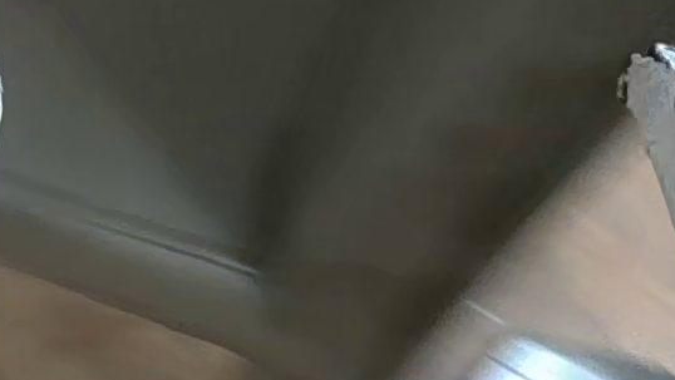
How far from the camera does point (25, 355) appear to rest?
0.774 meters

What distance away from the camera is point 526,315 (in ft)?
3.279

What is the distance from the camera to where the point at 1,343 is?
772 mm

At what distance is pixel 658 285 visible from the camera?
1095mm
